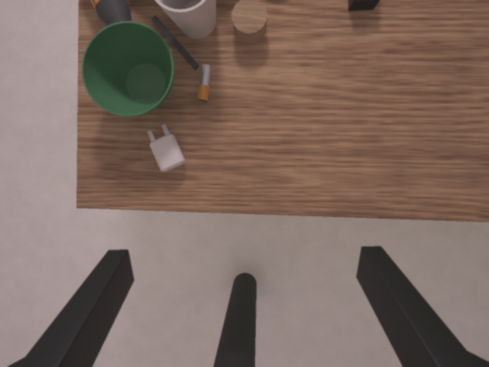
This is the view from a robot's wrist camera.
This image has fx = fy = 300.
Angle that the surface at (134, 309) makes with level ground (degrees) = 0
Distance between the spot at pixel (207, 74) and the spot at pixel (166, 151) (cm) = 12.0
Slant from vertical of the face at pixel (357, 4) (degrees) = 0
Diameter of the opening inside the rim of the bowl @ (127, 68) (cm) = 11.2
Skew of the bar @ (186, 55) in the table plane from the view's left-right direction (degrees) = 49
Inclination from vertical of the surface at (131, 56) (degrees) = 32
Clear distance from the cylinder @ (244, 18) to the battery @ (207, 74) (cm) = 5.5
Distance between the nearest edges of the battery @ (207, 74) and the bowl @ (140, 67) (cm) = 3.7
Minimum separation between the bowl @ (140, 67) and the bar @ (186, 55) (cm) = 2.8
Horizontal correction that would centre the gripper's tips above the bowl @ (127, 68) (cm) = 22.6
